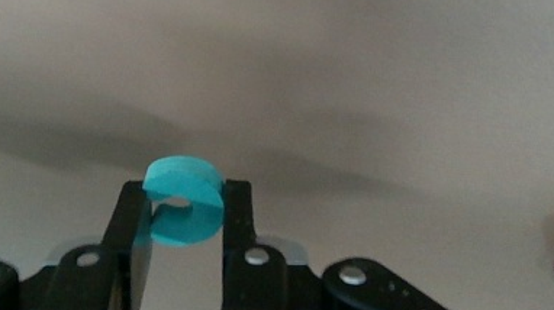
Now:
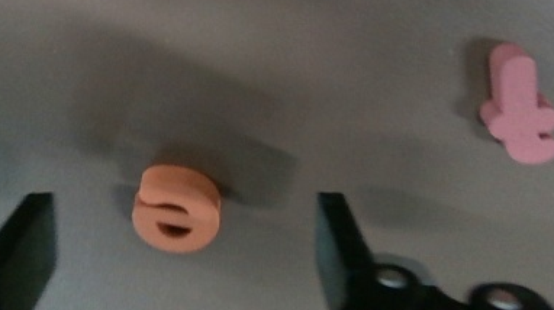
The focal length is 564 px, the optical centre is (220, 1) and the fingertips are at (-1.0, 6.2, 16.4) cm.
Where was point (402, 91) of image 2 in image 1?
[496, 253]
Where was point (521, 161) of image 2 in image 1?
out of view
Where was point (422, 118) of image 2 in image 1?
[511, 269]
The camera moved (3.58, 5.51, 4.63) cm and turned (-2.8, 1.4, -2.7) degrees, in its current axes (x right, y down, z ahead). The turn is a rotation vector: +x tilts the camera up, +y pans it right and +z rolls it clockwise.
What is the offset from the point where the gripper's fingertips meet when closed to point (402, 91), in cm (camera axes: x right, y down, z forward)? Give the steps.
Same point in image 1: (496, 253)
Lens distortion: small
Without the rotation = (496, 253) rotated by (2.8, -1.4, 2.7) degrees = (463, 230)
Shift in y = 230 − 91 = 139 px
Pixels from centre = 230 − 1 = 229 px
Depth = (focal length × move down − pixels from centre × move ahead) ÷ shift = (564 × 5.51 − 229 × 4.63) ÷ 139 = (3107.64 − 1060.27) ÷ 139 = 2047.37 ÷ 139 = 14.7 cm
Right of the camera = (x − centre x) × depth ÷ focal length = (402 − 220) × 14.7 ÷ 564 = 4.7 cm
Down from the camera = (y − centre y) × depth ÷ focal length = (91 − 1) × 14.7 ÷ 564 = 2.3 cm
From the fingertips = (right, down, depth) − fingertips = (4.7, 2.3, 14.7) − (-1.0, 6.2, 16.4) = (5.7, -3.9, -1.7) cm
If I closed now, would that point be between the fingertips? no
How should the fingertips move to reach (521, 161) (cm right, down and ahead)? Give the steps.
Same point in image 1: out of view, so can't triangulate
Estimated depth ≈ 14.5 cm
Right of the camera = (x − centre x) × depth ÷ focal length = (521 − 220) × 14.5 ÷ 564 = 7.7 cm
Down from the camera = (y − centre y) × depth ÷ focal length = (161 − 1) × 14.5 ÷ 564 = 4.1 cm
From the fingertips = (right, down, depth) − fingertips = (7.7, 4.1, 14.5) − (-1.0, 6.2, 16.4) = (8.7, -2.1, -1.9) cm
If I closed now, would that point be between the fingertips? no
